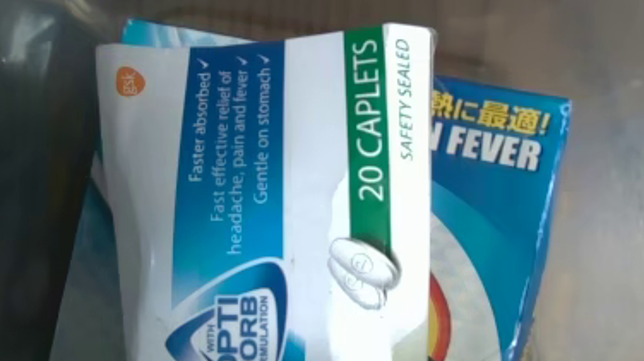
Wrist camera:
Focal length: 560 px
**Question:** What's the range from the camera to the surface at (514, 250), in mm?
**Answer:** Roughly 121 mm.

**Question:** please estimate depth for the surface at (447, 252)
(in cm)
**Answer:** The depth is 12.0 cm.

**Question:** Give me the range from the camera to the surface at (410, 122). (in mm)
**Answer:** 79 mm from the camera.

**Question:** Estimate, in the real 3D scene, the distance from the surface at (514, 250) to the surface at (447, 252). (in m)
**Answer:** ~0.014 m

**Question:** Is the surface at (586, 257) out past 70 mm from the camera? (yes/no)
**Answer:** yes

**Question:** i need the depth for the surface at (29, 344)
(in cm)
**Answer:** It's about 15.6 cm away.

